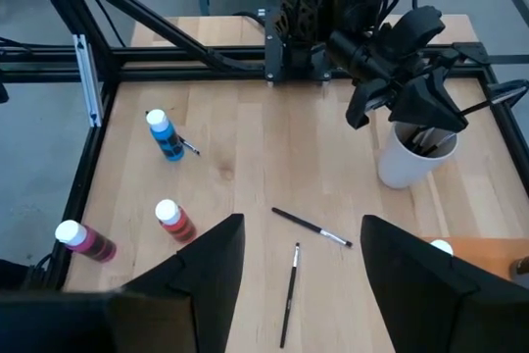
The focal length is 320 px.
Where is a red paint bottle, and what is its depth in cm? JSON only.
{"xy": [83, 240], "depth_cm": 39.1}
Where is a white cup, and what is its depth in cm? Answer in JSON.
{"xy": [406, 167], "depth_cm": 44.3}
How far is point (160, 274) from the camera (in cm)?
6.5
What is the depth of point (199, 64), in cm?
63.2
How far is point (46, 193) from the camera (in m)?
1.412
